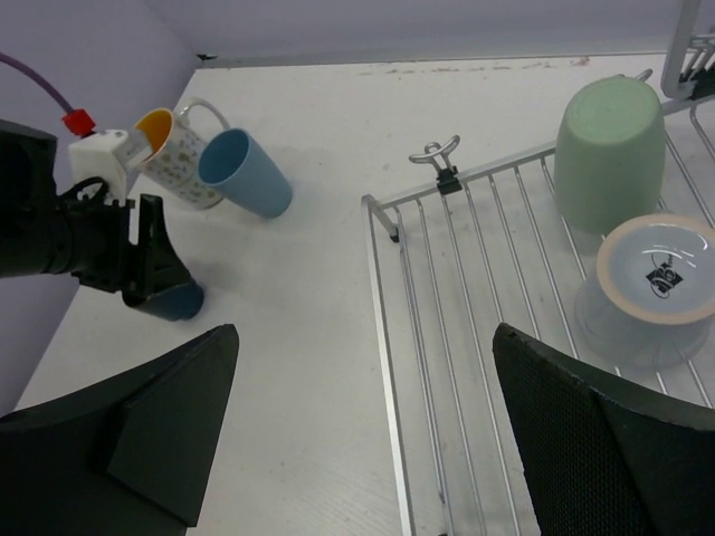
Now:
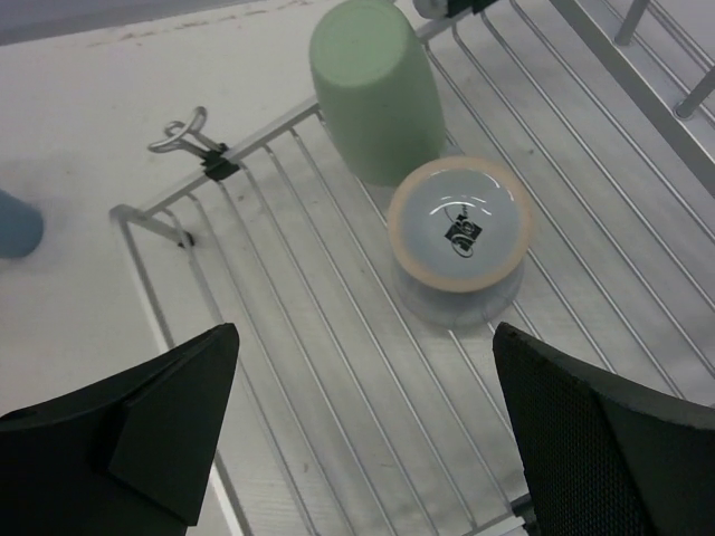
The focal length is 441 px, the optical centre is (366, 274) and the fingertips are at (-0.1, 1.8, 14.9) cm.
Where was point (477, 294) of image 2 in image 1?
[660, 334]
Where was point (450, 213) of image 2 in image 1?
[655, 259]
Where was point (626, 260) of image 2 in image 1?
out of view
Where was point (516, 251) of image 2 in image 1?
[711, 304]
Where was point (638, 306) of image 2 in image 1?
out of view
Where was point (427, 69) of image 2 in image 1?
[662, 141]
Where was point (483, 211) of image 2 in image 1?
[688, 263]
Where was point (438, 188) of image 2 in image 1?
[652, 236]
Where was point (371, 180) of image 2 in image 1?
[577, 223]
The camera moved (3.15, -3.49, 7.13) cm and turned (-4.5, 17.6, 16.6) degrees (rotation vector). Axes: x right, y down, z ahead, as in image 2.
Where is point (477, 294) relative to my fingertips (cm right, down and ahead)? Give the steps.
Same point in image 1: (660, 334)
Lens distortion: small
With the camera's turn undone = (660, 334) rotated by (4.5, -17.6, -16.6) degrees = (494, 237)
Shift in y = 237 - 294 = -57 px
Pixels from centre = 237 - 274 = -37 px
Depth = (focal length * move down - pixels from centre * move ahead) / shift = (441 * (-3.49) - (-37) * 7.13) / (-57) = (-1539.09 - (-263.81)) / (-57) = -1275.28 / (-57) = 22.4 cm
Right of the camera = (x - centre x) * depth / focal length = (477 - 366) * 22.4 / 441 = 5.6 cm
Down from the camera = (y - centre y) * depth / focal length = (294 - 274) * 22.4 / 441 = 1.0 cm
From the fingertips = (right, down, depth) - fingertips = (5.6, 1.0, 22.4) - (-0.1, 1.8, 14.9) = (5.7, -0.8, 7.5) cm
Is that point where the fingertips would close? no
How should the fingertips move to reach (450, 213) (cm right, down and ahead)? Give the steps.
Same point in image 1: (655, 259)
Lens distortion: small
With the camera's turn undone = (655, 259) rotated by (4.5, -17.6, -16.6) degrees = (475, 174)
Shift in y = 174 - 213 = -39 px
Pixels from centre = 174 - 274 = -100 px
Depth = (focal length * move down - pixels from centre * move ahead) / shift = (441 * (-3.49) - (-100) * 7.13) / (-39) = (-1539.09 - (-713)) / (-39) = -826.09 / (-39) = 21.2 cm
Right of the camera = (x - centre x) * depth / focal length = (450 - 366) * 21.2 / 441 = 4.0 cm
Down from the camera = (y - centre y) * depth / focal length = (213 - 274) * 21.2 / 441 = -2.9 cm
From the fingertips = (right, down, depth) - fingertips = (4.0, -2.9, 21.2) - (-0.1, 1.8, 14.9) = (4.1, -4.7, 6.3) cm
Is that point where the fingertips would close? no
